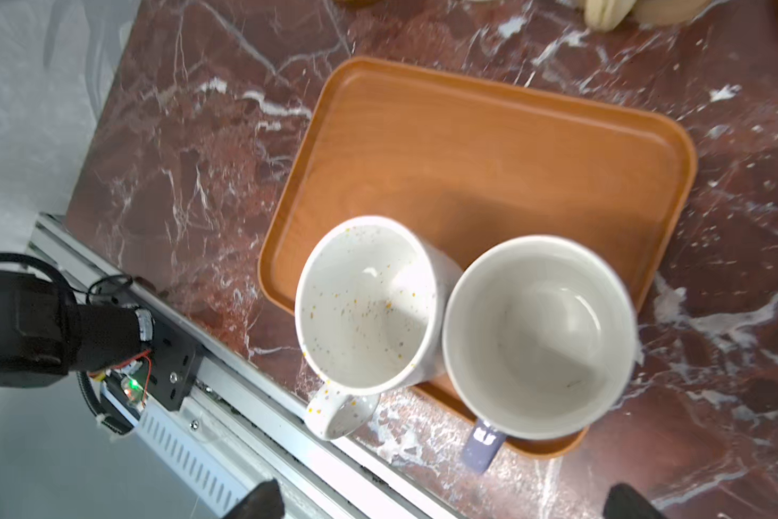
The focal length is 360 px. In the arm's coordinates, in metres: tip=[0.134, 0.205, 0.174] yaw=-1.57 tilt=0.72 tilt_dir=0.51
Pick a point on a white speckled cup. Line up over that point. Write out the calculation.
White speckled cup: pixel (378, 281)
Spot straight below the gripper: (500, 435)
Gap right in the picture ≈ -0.105 m
Gap up in the picture ≈ 0.085 m
Picture right, in the arm's axes = (cos(yaw), sin(yaw)) = (cos(-1.57), sin(-1.57)) = (0.001, -1.000)
Picture up, in the arm's axes = (-sin(yaw), cos(yaw)) = (1.000, 0.001)
Move = gap right * picture right + gap up * picture up = -0.105 * (0.001, -1.000) + 0.085 * (1.000, 0.001) = (0.085, 0.105) m
New position = tip + move = (0.134, 0.205) + (0.085, 0.105) = (0.219, 0.310) m
Distance to move = sqrt(0.085^2 + 0.105^2) = 0.135 m
Lined up to begin with (within 0.02 m)? 0.135 >= 0.02, so no
